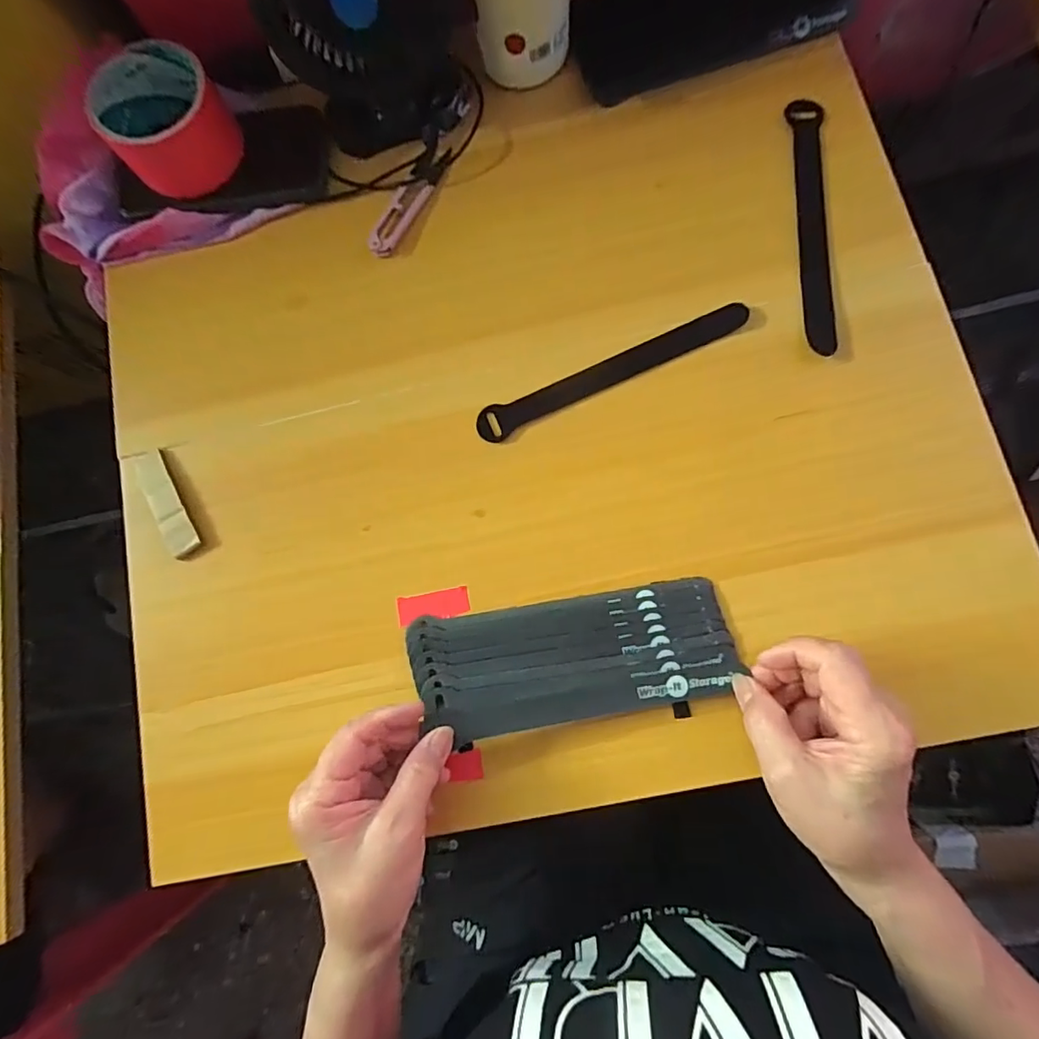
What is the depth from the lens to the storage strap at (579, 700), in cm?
33.2
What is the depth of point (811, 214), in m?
0.365
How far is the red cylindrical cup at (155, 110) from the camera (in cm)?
39.9
